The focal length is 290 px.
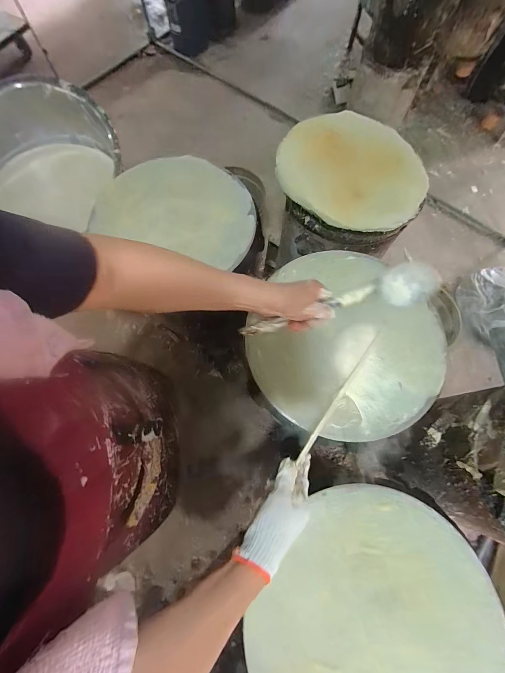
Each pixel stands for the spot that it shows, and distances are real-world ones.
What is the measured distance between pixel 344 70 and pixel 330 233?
212.7 centimetres

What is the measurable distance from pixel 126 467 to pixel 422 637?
1.697 ft

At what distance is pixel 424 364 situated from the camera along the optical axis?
561 millimetres

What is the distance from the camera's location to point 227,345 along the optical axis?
0.979 meters

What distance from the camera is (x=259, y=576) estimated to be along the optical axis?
353mm

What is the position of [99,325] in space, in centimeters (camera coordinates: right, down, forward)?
(-74.8, -5.6, 141.4)

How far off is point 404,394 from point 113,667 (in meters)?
0.528

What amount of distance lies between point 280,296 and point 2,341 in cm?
29.9

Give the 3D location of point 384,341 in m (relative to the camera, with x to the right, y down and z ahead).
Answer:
(0.258, 0.010, 0.564)

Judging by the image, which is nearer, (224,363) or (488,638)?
(488,638)

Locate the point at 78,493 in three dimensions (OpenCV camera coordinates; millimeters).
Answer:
(-135, 122, 225)

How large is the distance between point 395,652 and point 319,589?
0.133 m

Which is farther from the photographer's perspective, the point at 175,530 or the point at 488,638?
the point at 175,530

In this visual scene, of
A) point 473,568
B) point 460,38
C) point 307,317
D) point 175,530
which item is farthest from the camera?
point 460,38

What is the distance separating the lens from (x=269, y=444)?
4.334 feet

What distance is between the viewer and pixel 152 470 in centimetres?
50.4

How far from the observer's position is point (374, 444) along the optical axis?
0.934 metres

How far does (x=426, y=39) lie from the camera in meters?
1.469

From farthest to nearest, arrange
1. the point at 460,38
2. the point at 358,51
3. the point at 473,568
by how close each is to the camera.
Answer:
1. the point at 358,51
2. the point at 460,38
3. the point at 473,568

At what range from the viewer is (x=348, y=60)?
2047mm

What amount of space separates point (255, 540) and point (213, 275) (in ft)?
1.137

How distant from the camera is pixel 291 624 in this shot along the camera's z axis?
450 millimetres
